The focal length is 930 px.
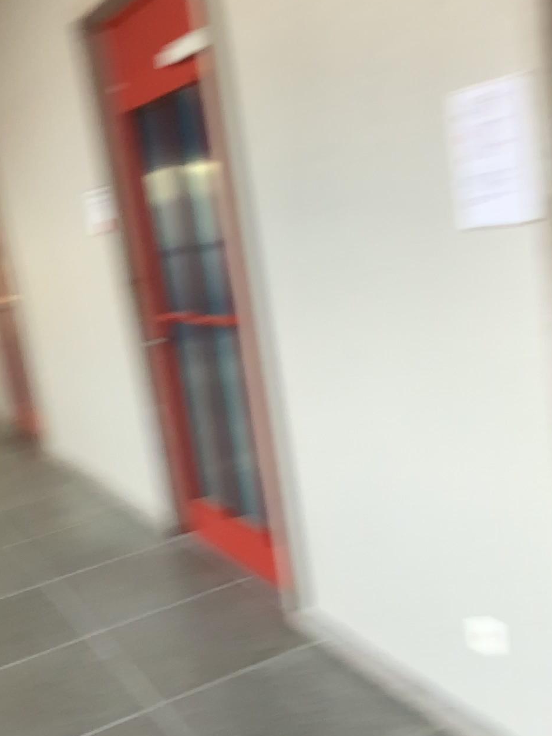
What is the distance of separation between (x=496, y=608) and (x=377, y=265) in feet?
3.16

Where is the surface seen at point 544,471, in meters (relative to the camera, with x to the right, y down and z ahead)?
(0.61, 0.24, 2.16)

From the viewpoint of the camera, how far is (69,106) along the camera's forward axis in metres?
4.61

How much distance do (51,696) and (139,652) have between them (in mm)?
368

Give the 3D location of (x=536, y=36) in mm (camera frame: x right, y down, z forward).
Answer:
(513, -655, 1892)

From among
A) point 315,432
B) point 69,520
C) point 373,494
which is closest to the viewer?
point 373,494

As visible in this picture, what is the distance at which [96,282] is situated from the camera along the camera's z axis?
493cm

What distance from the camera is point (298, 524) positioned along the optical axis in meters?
3.31

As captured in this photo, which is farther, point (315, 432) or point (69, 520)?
point (69, 520)

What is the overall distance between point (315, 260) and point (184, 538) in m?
2.02

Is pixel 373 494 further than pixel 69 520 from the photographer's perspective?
No

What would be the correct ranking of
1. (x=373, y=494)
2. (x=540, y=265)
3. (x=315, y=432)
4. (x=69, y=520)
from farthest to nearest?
(x=69, y=520) → (x=315, y=432) → (x=373, y=494) → (x=540, y=265)

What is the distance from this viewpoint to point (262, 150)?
2.97 meters

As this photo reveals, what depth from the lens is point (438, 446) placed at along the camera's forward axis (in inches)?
98.4

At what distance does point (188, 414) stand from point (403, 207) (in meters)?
2.16

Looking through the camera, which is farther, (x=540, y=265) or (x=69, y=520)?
(x=69, y=520)

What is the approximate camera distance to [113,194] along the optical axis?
438 centimetres

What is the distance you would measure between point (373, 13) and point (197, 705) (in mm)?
2097

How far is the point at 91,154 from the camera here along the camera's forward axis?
4.48m

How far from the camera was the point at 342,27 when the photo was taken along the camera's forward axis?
2.47 metres

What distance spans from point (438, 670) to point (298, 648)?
659 millimetres

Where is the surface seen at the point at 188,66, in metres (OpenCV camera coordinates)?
(-0.33, -1.13, 3.54)

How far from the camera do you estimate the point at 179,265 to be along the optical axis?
416 centimetres
